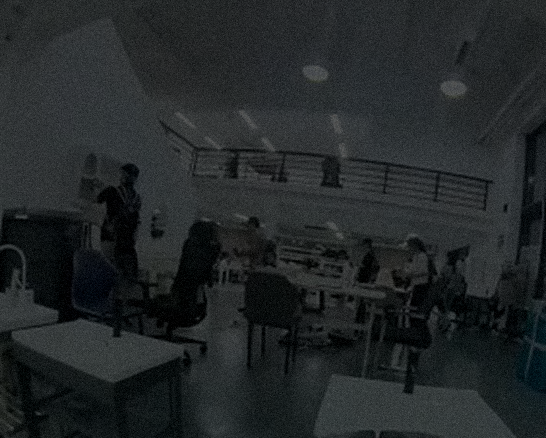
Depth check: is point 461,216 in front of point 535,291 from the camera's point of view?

no

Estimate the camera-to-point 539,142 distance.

4.36 m

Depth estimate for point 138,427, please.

1.07 m

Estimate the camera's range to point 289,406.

1.62 m

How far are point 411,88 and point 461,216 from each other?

2.84 m

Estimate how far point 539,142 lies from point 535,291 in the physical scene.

3.19 m

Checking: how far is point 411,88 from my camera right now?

5.36 m

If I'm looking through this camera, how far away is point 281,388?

1.87 m

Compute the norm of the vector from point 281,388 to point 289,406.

0.26 m

